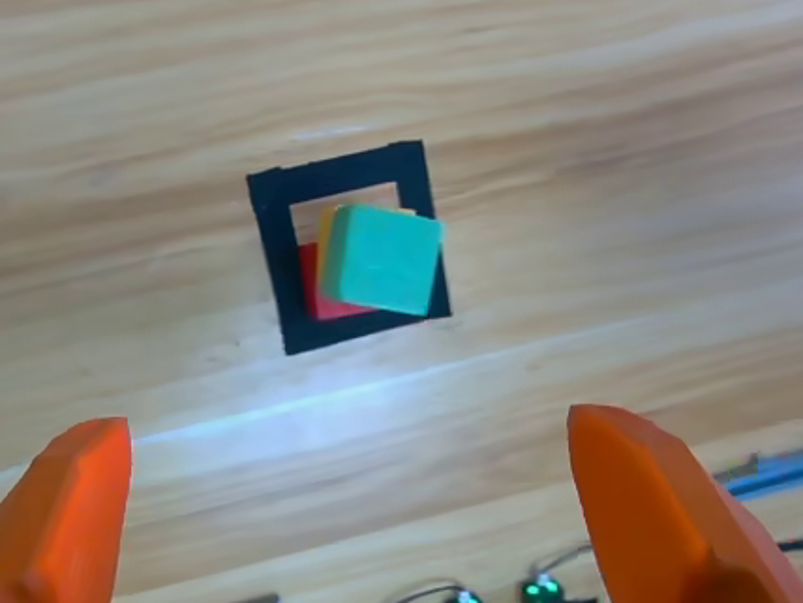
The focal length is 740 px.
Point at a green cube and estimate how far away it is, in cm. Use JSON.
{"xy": [381, 258], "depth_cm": 34.1}
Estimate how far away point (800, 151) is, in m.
0.450
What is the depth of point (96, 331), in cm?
41.2
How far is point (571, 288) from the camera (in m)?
0.445
